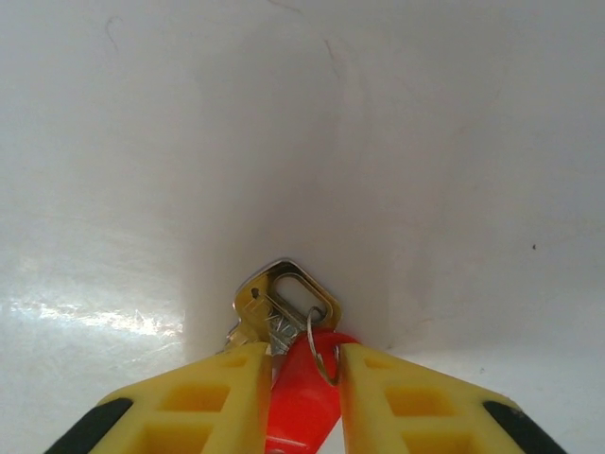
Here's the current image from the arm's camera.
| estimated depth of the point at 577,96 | 8.2 centimetres |
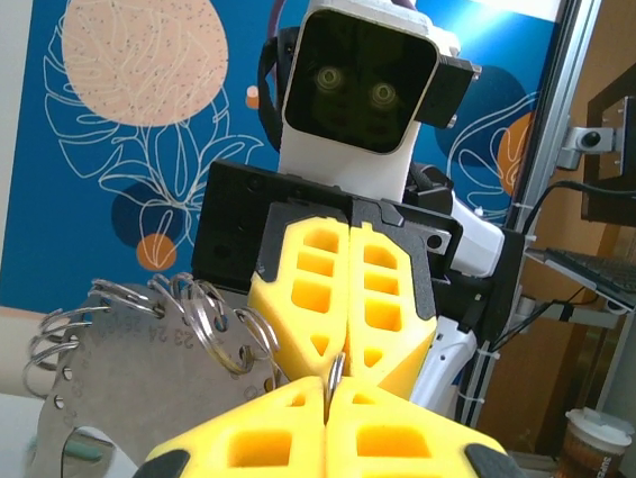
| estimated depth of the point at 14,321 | 69.7 centimetres |
